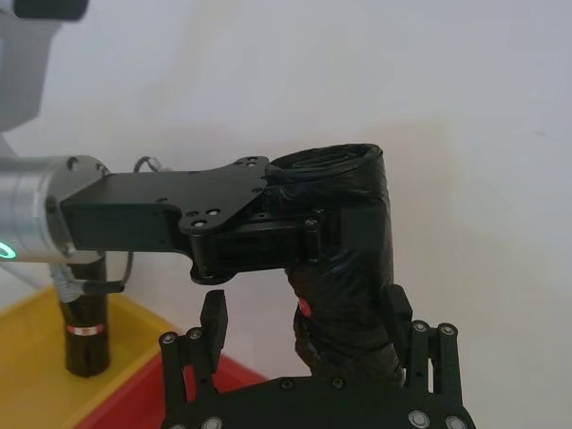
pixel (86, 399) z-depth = 403 mm
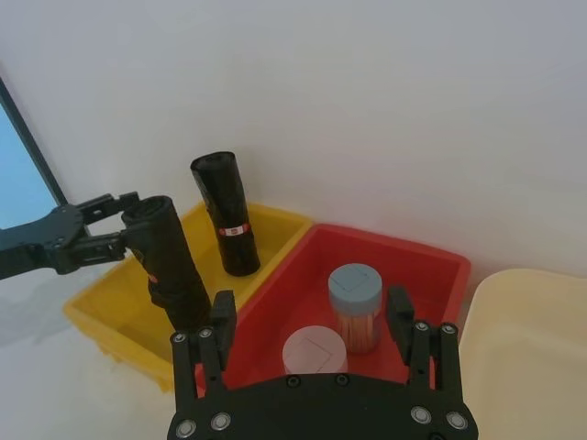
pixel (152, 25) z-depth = 409 mm
